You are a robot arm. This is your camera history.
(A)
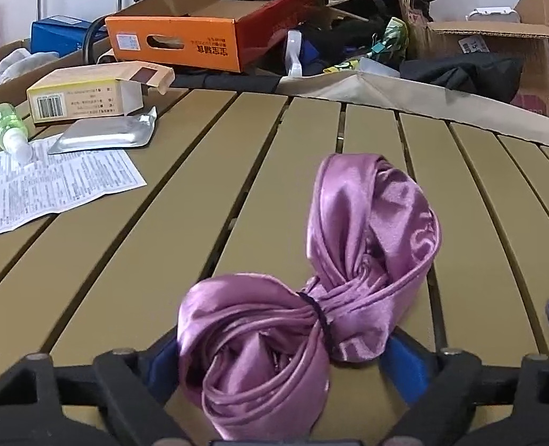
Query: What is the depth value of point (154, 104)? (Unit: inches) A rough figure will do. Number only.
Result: 16
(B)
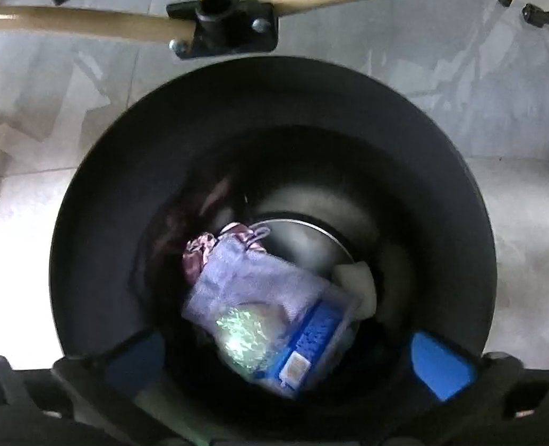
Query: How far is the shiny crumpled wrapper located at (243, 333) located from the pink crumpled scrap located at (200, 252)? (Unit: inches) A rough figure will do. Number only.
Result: 3
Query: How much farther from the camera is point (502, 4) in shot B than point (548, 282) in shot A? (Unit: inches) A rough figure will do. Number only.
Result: 14
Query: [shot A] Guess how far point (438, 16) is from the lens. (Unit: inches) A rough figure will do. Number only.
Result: 28
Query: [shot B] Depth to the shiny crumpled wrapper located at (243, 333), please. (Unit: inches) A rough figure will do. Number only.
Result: 12
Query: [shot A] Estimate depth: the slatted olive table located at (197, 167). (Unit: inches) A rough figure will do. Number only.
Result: 12
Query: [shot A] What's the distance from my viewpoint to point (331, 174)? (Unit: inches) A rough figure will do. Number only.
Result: 5
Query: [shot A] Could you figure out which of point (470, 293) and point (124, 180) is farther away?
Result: point (124, 180)
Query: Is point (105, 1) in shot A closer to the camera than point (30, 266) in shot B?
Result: No.
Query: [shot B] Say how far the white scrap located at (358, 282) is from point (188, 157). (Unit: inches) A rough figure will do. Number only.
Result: 8
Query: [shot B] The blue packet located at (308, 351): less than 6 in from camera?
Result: No.
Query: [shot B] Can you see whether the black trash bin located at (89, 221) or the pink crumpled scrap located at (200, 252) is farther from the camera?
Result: pink crumpled scrap
